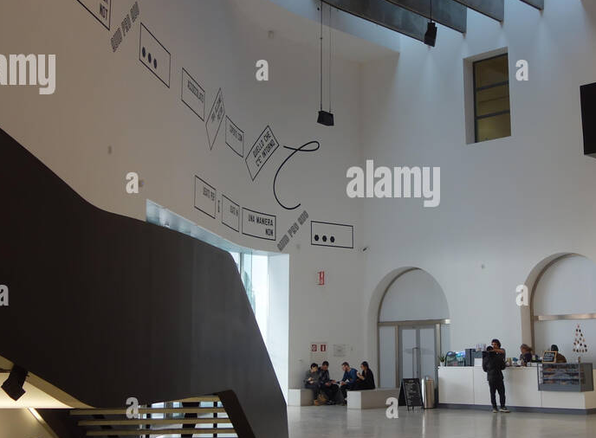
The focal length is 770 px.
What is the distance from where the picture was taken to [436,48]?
60.3 ft

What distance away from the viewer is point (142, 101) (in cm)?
1147

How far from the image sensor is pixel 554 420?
12.4m

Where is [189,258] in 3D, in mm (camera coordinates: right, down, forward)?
(-878, 325, 6466)

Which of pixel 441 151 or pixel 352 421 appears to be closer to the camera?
pixel 352 421

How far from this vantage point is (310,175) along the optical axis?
18549 millimetres

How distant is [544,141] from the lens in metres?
15.8

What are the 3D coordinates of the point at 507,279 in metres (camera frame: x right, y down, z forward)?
(4.54, 1.31, 16.26)

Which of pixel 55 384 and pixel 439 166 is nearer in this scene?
pixel 55 384

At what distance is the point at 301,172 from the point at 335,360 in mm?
4629

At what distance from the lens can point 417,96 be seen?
61.3 ft

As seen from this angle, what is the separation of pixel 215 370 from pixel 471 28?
1298cm

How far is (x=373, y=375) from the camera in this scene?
18855 mm

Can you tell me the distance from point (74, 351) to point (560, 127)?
13.1 m

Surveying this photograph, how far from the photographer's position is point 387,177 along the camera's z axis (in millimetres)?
19187

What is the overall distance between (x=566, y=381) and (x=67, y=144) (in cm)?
945

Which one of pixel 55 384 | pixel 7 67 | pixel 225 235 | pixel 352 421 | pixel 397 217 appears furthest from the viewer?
pixel 397 217

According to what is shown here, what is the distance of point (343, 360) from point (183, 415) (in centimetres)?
1028

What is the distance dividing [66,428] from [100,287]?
399 centimetres

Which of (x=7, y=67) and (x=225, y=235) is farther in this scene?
(x=225, y=235)

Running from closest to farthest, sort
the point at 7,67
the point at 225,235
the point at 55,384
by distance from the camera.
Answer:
the point at 55,384 → the point at 7,67 → the point at 225,235

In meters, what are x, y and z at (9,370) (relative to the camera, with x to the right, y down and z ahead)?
(-1.53, 0.82, 4.34)

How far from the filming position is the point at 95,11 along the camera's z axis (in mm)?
10008
